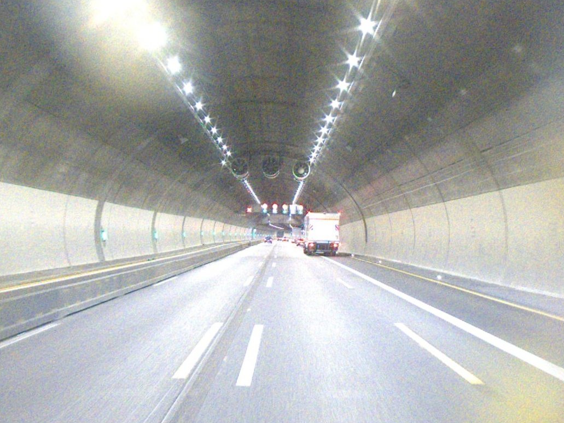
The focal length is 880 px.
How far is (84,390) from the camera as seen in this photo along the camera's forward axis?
8607 mm

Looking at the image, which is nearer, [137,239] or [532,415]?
[532,415]

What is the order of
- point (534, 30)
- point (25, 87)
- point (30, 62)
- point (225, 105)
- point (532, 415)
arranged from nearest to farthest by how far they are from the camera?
1. point (532, 415)
2. point (534, 30)
3. point (30, 62)
4. point (25, 87)
5. point (225, 105)

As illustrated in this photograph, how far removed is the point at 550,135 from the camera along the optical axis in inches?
865

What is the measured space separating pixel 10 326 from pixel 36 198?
21438 mm

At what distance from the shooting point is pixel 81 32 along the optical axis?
25151mm

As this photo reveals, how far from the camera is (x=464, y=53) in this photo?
2308 cm

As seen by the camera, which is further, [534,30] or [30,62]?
[30,62]

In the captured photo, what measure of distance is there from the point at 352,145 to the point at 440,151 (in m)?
16.1

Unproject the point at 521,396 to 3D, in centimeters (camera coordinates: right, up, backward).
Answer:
(236, -173, -858)

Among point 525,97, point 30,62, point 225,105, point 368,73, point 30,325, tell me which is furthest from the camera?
point 225,105

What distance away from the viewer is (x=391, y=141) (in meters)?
41.4

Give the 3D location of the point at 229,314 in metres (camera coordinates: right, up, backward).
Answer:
(-1.02, -1.90, -17.19)

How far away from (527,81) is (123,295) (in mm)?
11049

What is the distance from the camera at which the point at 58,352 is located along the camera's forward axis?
1149 cm

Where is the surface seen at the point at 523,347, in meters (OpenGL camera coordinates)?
(3.47, -1.86, -12.55)

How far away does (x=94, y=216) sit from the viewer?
44.6 m

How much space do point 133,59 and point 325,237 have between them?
42544 millimetres

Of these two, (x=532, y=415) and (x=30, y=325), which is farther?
(x=30, y=325)

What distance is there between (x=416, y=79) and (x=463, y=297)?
8.45m

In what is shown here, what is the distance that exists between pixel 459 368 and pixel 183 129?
131ft

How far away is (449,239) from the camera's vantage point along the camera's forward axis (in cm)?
3882

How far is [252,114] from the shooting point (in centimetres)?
5093
